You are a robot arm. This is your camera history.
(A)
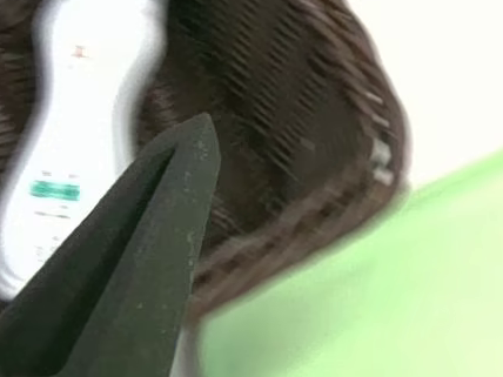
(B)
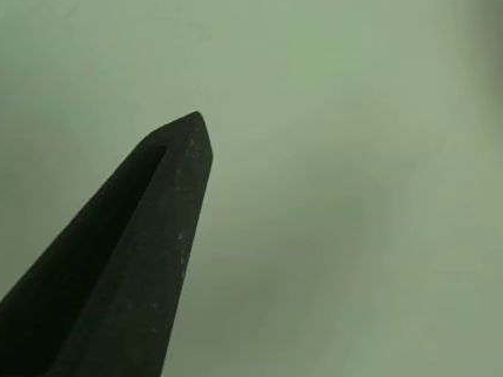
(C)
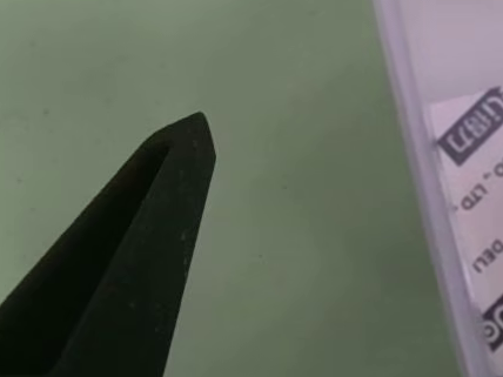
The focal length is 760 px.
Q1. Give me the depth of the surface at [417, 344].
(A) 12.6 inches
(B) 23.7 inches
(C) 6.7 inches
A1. (C) 6.7 inches

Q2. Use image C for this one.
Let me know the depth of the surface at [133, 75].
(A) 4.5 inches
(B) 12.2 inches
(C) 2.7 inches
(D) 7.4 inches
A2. (D) 7.4 inches

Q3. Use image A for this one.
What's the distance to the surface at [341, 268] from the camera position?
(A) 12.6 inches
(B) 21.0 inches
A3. (A) 12.6 inches

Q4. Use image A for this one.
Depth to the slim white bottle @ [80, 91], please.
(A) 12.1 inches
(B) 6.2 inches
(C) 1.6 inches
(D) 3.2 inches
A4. (A) 12.1 inches

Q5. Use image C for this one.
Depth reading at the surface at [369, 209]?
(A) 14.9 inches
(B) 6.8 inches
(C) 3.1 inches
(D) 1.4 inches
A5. (B) 6.8 inches

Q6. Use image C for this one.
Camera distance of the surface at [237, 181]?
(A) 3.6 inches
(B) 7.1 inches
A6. (B) 7.1 inches

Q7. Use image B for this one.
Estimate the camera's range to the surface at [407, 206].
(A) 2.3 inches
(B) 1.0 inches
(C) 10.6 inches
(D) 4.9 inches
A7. (C) 10.6 inches

